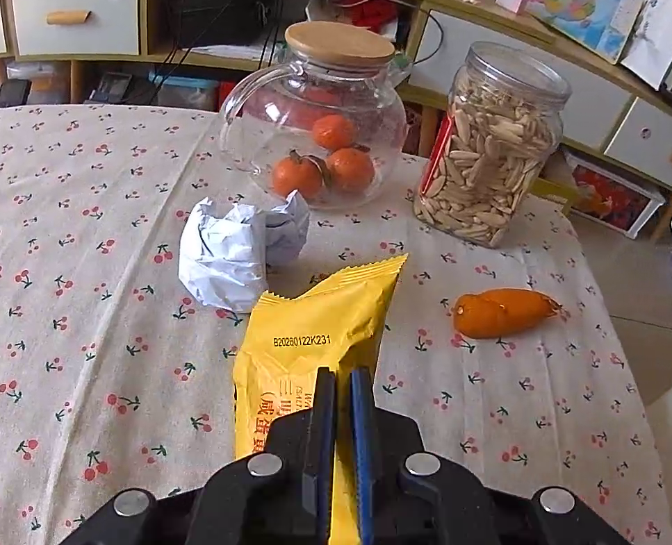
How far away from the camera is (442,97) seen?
2.613 ft

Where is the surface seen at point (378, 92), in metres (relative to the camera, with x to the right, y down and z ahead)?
(0.032, -0.138, 0.308)

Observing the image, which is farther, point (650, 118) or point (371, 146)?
point (650, 118)

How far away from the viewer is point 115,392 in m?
0.215

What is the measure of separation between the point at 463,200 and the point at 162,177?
248 mm

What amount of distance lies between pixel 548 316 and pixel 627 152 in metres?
0.785

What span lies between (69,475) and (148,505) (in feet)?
0.561

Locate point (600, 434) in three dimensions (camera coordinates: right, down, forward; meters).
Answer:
(0.193, 0.119, 0.254)

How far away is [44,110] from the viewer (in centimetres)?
37.3

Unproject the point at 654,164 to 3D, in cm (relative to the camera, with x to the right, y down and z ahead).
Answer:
(77.5, -26.5, 80.6)

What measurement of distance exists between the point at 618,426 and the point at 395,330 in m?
0.197

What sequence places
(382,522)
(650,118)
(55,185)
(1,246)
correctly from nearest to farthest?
(382,522) < (1,246) < (55,185) < (650,118)

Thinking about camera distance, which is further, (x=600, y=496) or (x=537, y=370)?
(x=537, y=370)

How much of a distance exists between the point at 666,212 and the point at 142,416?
1301mm

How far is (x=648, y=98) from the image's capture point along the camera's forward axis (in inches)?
27.32

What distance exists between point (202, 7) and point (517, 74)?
722 mm

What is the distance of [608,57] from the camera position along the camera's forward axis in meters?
0.758

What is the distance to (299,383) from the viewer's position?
124 mm

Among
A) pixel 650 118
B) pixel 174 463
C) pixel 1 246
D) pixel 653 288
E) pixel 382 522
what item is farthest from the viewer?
pixel 653 288

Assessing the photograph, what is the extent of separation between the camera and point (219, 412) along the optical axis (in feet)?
0.742

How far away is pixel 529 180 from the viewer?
304 mm

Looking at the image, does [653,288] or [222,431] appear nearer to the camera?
[222,431]

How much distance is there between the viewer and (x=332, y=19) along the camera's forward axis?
76.4cm
